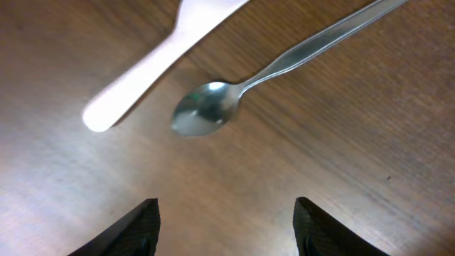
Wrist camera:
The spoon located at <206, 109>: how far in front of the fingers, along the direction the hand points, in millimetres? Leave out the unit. 60
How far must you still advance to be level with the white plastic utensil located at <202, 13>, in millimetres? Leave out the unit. 62
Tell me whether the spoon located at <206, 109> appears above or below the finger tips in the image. above
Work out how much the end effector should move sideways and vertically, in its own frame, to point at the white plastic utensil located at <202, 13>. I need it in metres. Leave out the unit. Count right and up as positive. [-0.012, 0.073]
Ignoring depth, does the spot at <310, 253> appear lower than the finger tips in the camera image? yes
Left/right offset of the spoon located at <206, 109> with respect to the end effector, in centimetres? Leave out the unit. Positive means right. -1.2
